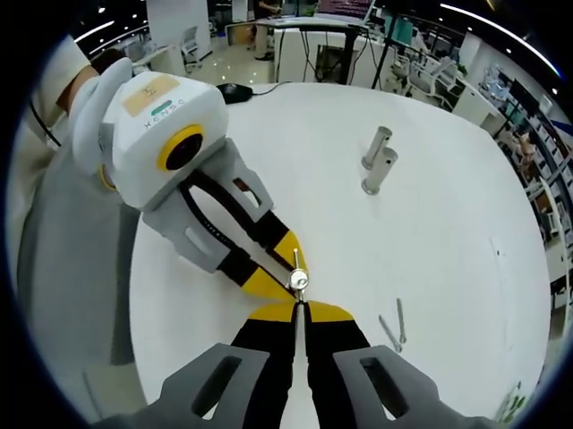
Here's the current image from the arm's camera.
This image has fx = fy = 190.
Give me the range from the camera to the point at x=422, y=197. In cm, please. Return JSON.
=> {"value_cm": 24}
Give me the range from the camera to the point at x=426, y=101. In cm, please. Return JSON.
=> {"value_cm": 216}
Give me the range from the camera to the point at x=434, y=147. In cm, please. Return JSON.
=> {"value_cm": 30}
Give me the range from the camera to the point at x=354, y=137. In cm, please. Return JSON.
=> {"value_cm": 29}
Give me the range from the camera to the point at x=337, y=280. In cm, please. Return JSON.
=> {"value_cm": 18}
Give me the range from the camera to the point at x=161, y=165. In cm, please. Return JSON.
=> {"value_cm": 6}
